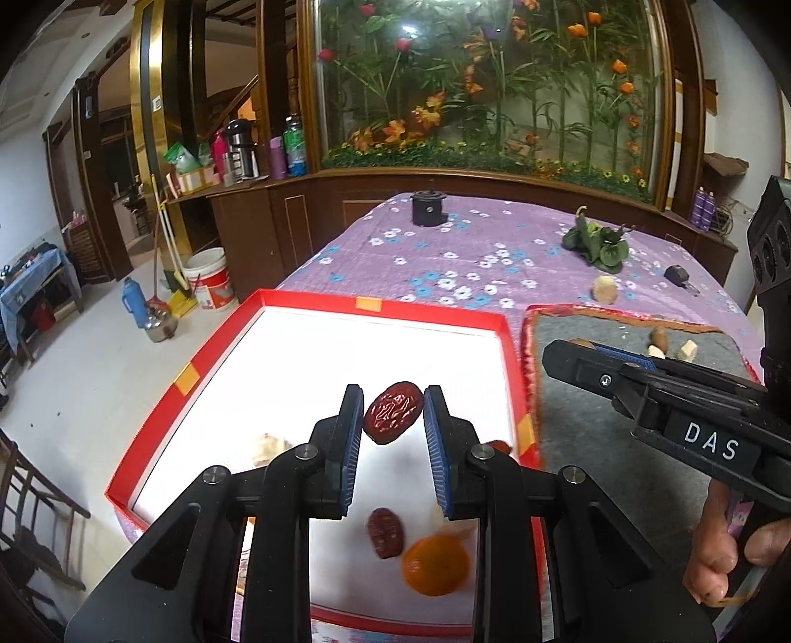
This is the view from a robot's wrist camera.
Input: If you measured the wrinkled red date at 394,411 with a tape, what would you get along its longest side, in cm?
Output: Around 3 cm
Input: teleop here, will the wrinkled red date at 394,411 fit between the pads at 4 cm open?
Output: Yep
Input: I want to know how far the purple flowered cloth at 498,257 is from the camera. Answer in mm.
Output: Around 452 mm
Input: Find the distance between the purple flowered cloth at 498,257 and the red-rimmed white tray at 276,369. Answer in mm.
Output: Around 364 mm
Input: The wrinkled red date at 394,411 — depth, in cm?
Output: Around 11 cm
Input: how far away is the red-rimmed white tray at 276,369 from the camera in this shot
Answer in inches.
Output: Around 10 in
